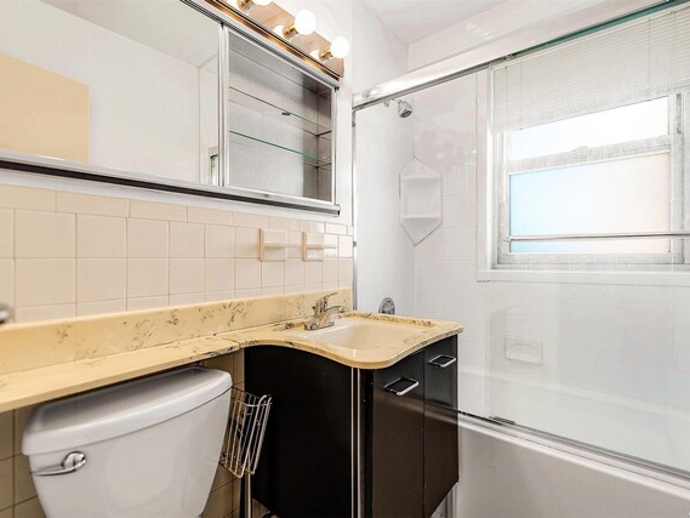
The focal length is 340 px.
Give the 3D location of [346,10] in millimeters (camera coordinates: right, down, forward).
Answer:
(5, -1266, 1745)

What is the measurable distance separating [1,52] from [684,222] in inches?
90.8

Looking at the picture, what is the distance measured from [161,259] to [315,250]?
2.13ft

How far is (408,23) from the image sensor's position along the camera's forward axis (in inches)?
81.7

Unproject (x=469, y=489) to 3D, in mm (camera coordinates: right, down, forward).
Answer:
(515, 951, 1414)

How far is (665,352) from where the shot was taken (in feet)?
4.83

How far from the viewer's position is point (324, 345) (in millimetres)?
970

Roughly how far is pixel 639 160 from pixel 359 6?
159 cm

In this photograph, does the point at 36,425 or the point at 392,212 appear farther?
the point at 392,212

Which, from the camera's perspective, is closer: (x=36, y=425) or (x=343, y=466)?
(x=36, y=425)

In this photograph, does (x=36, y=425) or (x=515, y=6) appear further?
(x=515, y=6)

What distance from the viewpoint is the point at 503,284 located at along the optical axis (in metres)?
1.89

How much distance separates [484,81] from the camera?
6.13 ft

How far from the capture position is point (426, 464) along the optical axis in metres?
1.08

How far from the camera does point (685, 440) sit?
137 centimetres

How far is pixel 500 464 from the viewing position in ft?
4.46

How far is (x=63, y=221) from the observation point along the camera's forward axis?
2.73ft

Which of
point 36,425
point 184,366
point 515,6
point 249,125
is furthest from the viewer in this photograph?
point 515,6

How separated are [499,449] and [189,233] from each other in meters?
1.41

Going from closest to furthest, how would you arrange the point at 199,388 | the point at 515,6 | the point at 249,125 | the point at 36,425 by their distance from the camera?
the point at 36,425 < the point at 199,388 < the point at 249,125 < the point at 515,6

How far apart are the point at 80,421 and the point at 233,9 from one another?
131cm

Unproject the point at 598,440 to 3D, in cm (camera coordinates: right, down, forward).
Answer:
(103, 74, 140)

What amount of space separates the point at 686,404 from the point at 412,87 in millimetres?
1793
